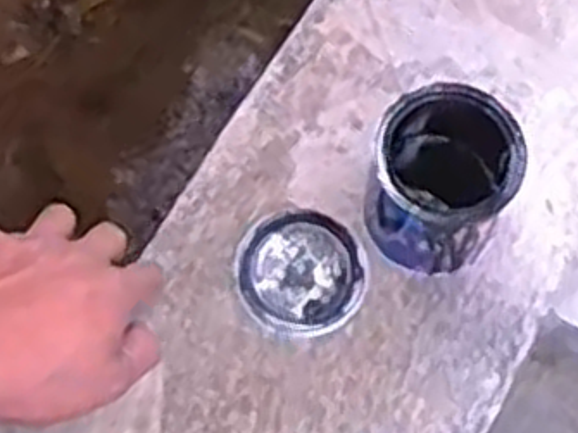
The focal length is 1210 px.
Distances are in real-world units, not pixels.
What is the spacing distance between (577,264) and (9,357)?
0.547 metres

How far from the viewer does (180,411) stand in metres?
0.928

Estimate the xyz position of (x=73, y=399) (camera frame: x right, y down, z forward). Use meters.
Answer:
(-0.106, 0.090, 0.595)

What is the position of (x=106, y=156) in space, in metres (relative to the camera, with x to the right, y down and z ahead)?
(-0.282, -0.093, 1.862)

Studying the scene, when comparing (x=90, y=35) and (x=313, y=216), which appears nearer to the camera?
(x=313, y=216)

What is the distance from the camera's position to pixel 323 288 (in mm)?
957

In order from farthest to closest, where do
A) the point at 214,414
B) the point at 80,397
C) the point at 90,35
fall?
the point at 90,35 → the point at 214,414 → the point at 80,397

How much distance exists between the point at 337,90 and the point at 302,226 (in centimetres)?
12.6

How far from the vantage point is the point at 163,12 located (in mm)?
1848

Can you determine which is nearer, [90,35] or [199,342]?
[199,342]

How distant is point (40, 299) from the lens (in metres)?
0.591

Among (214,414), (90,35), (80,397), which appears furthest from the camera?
(90,35)

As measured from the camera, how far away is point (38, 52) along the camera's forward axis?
179.9 cm

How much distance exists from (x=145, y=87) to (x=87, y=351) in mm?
1302

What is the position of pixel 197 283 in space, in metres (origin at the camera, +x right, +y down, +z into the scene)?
(-0.072, 0.053, 0.956)

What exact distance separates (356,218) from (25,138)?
92.5 cm

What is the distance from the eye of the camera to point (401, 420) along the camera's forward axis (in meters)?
0.928

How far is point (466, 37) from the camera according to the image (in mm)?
1038

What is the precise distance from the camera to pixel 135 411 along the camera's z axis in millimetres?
675

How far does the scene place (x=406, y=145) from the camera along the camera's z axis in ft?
3.114

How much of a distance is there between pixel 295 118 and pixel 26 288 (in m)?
0.450

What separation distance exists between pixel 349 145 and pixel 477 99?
15.0cm

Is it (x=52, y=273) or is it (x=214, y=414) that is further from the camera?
(x=214, y=414)
